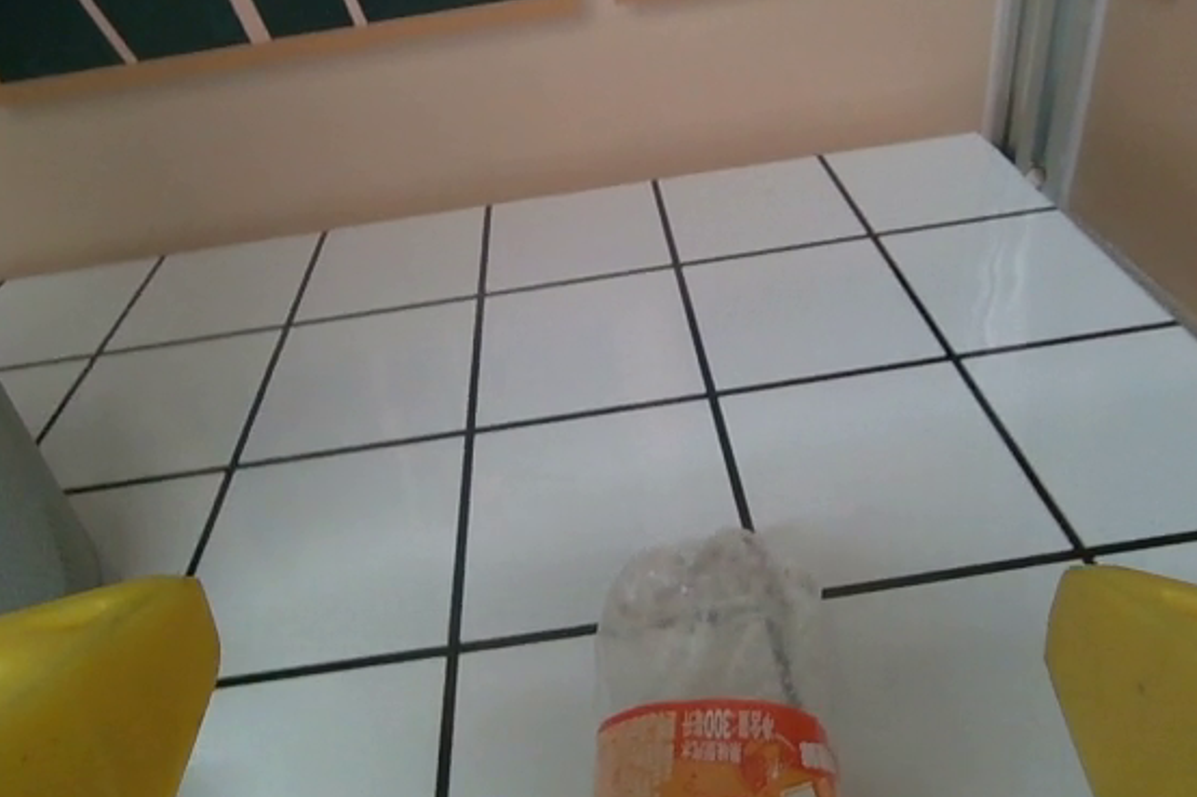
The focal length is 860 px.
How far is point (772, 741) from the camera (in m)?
0.17
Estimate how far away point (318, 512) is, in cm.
32.3
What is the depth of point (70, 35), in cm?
45.3
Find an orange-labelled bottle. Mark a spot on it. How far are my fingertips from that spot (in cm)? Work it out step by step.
Where the fingertips would meet: at (629, 617), depth ≈ 9.3 cm
Orange-labelled bottle: at (709, 685), depth ≈ 18.9 cm
Ahead = object depth - fingertip depth = 18.9 - 9.3 = 9.6 cm
Right of the fingertips ≈ 2.0 cm
Down from the fingertips ≈ 5.1 cm
Total distance = sqrt(ahead^2 + right^2 + down^2) = sqrt(9.6^2 + 2.0^2 + 5.1^2) = 11.1 cm
